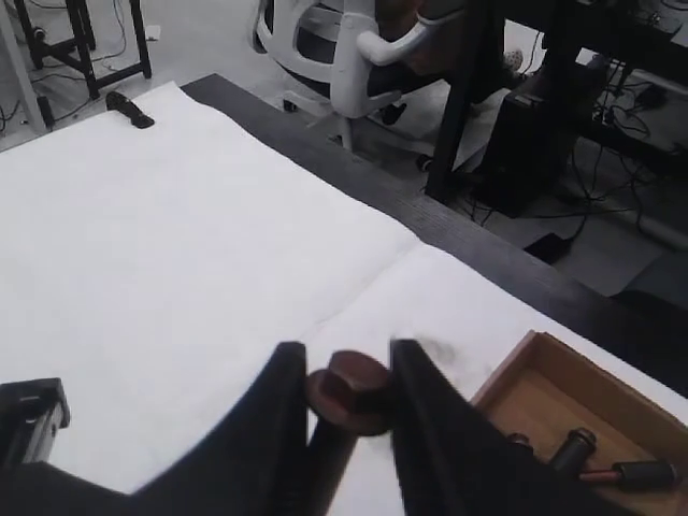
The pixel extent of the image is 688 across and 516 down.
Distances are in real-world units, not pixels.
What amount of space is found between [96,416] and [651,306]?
902 millimetres

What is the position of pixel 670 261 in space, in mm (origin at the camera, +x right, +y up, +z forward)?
(626, -52, 1021)

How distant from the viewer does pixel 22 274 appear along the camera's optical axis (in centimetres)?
47.1

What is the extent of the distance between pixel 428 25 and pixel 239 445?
132.3 cm

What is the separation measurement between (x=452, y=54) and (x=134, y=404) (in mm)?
1247

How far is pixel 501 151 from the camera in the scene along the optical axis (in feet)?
5.352

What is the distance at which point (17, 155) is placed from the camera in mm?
588

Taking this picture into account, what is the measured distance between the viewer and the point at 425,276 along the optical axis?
1.682 feet

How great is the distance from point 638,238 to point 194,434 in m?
1.684

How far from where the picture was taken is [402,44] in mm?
1287

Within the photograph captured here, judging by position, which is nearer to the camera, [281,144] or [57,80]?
[281,144]

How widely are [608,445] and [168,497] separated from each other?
42.6cm

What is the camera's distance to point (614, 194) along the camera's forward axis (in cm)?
184.2

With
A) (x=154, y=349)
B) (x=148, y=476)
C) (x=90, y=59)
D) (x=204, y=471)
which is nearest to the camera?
(x=204, y=471)

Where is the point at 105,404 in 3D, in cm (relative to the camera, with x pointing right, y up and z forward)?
(-17.6, -12.5, 39.2)

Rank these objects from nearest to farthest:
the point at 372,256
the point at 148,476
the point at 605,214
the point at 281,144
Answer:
the point at 148,476 → the point at 372,256 → the point at 281,144 → the point at 605,214

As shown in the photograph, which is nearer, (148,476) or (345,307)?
(148,476)

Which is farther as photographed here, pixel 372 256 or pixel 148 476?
pixel 372 256

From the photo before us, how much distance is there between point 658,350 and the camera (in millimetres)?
476

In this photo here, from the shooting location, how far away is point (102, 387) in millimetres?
402

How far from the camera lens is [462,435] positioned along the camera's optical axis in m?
0.079

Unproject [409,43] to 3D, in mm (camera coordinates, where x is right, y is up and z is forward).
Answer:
(158, 465, 1289)

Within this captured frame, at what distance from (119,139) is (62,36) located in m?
1.984
